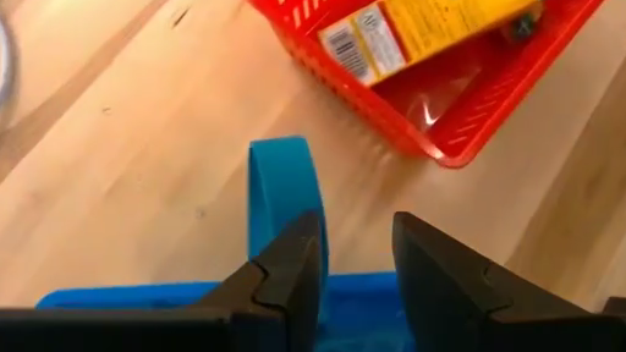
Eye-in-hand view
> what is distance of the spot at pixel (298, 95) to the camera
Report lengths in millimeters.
roughly 208mm
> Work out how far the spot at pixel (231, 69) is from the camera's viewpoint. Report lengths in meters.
roughly 0.210m
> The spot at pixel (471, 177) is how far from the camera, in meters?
roughly 0.202m
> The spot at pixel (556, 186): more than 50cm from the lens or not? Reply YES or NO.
NO
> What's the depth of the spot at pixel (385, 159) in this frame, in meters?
roughly 0.203m
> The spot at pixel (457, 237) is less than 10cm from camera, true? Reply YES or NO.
NO
